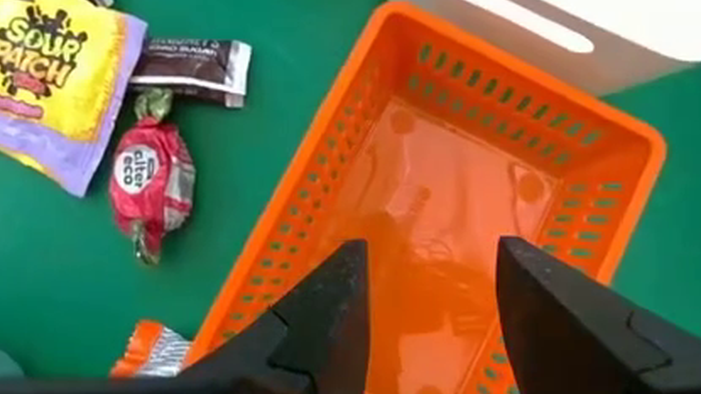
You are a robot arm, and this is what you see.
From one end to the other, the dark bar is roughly 4.5 centimetres.
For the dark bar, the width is 2.6 centimetres.
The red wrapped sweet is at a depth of 22.3 centimetres.
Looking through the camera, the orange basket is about 24.4 centimetres away.
